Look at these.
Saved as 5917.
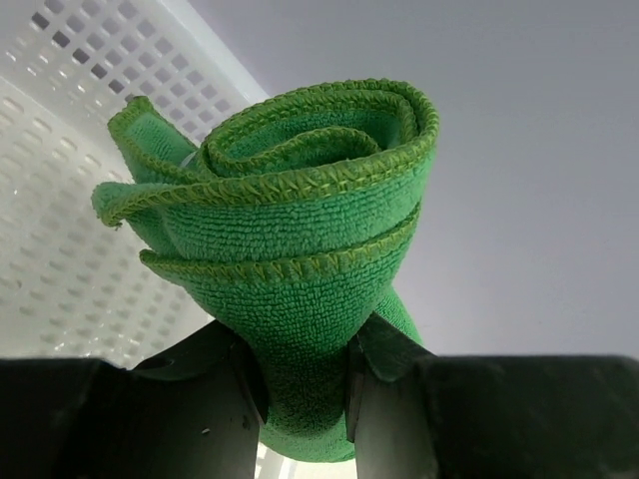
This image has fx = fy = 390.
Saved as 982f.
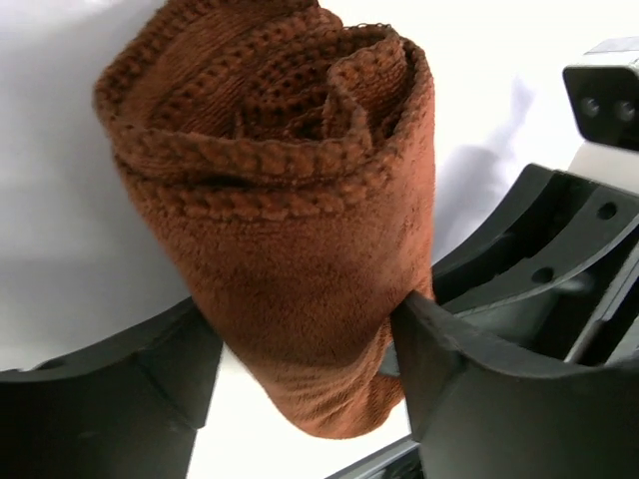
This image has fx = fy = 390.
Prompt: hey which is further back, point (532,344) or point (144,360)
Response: Point (532,344)

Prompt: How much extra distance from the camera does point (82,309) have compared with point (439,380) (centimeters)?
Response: 3.2 cm

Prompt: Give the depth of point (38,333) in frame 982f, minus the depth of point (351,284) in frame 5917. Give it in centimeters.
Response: 3.3 cm

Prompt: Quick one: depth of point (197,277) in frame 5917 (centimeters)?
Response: 7.8 cm

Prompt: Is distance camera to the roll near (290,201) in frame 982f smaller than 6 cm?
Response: No

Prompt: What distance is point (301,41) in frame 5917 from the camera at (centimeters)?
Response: 20.6 cm

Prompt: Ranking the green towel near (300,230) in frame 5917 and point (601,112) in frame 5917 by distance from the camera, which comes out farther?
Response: Point (601,112) in frame 5917

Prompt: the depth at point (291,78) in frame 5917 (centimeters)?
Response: 22.8 cm

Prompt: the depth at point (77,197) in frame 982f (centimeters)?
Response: 10.1 cm

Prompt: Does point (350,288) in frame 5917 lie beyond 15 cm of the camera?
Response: No

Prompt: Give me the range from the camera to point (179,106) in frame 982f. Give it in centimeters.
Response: 9.1 cm

